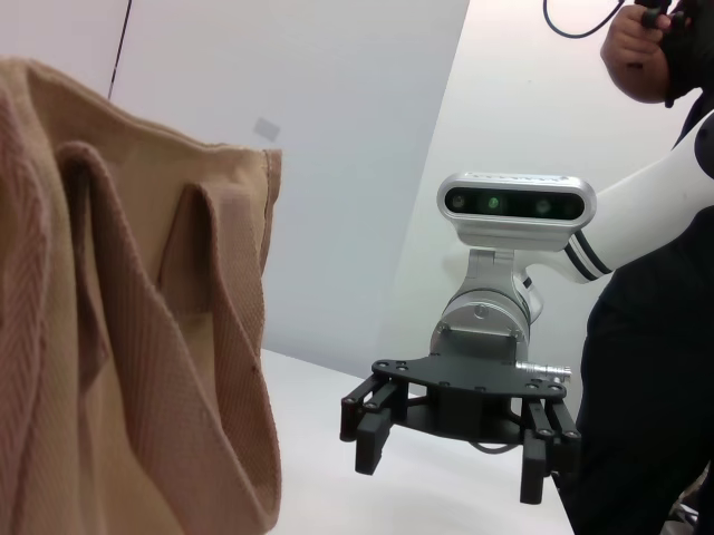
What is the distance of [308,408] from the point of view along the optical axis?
2.448 feet

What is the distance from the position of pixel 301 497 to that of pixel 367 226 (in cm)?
44.3

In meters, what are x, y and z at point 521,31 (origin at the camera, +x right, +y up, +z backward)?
(0.474, 0.661, -1.892)

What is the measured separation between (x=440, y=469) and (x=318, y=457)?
0.13 meters

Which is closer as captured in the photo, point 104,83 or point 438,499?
point 438,499

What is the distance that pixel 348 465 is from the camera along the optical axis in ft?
2.07

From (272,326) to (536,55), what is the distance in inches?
52.79

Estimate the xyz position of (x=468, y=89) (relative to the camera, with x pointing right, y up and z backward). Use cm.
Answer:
(33.1, 50.7, -190.9)

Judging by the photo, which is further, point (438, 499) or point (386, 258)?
point (386, 258)

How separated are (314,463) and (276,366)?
0.844ft

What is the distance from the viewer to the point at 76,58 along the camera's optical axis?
791 millimetres

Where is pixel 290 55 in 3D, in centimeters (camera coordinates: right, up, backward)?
(-7.6, 27.7, -87.6)

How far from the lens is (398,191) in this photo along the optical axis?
0.91 m

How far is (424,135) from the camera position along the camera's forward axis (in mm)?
898

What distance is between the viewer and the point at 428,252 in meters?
1.87

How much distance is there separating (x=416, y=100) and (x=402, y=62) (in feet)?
0.17

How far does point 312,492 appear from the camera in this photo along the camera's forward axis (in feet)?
1.85

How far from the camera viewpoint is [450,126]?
1.92 m

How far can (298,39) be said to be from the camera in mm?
874

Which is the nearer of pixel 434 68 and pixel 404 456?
pixel 404 456

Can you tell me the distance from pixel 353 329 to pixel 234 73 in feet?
1.22
